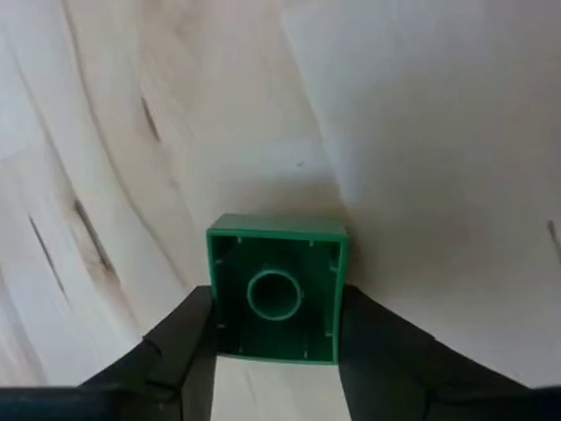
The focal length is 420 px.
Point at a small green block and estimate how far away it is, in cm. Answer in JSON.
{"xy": [279, 257], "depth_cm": 9.6}
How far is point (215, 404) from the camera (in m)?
0.136
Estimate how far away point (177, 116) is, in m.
0.116
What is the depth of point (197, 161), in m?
0.117
